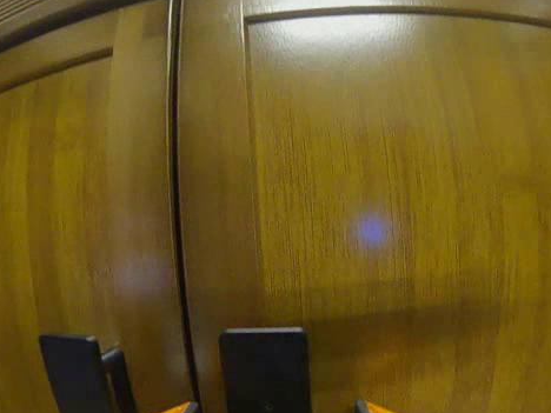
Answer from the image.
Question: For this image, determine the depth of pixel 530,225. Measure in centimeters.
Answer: That's 13.5cm.

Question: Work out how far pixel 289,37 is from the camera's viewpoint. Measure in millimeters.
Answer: Looks like 154mm.

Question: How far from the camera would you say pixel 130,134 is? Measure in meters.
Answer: That's 0.161m.

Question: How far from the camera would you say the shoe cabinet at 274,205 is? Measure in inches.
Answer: Approximately 5.9in.

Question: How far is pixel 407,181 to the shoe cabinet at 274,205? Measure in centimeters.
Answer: About 5.4cm apart.

